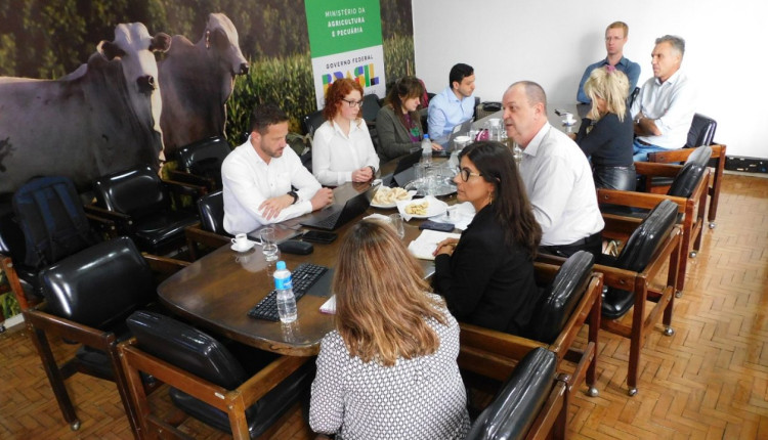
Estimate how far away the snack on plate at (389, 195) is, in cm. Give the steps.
Endpoints: (373, 194), (408, 198)
True size ≈ 19.2 cm
Apparent size = √((408 - 373)² + (198 - 194)²) = 35 px
Focal length ≈ 560 px
Depth = focal length · true size / apparent size = 560 · 19.2 / 35 = 307.2 cm
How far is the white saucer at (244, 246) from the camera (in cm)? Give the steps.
Endpoints: (230, 246), (254, 245)
True size ≈ 11.4 cm
Apparent size = √((254 - 230)² + (246 - 245)²) = 24 px
Depth = focal length · true size / apparent size = 560 · 11.4 / 24 = 266.0 cm
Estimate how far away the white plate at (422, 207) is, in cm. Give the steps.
Endpoints: (398, 212), (446, 203)
True size ≈ 25.0 cm
Apparent size = √((446 - 398)² + (212 - 203)²) = 49 px
Depth = focal length · true size / apparent size = 560 · 25.0 / 49 = 285.7 cm
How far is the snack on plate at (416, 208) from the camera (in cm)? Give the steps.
Endpoints: (404, 209), (429, 205)
True size ≈ 12.7 cm
Apparent size = √((429 - 404)² + (209 - 205)²) = 25 px
Depth = focal length · true size / apparent size = 560 · 12.7 / 25 = 284.5 cm
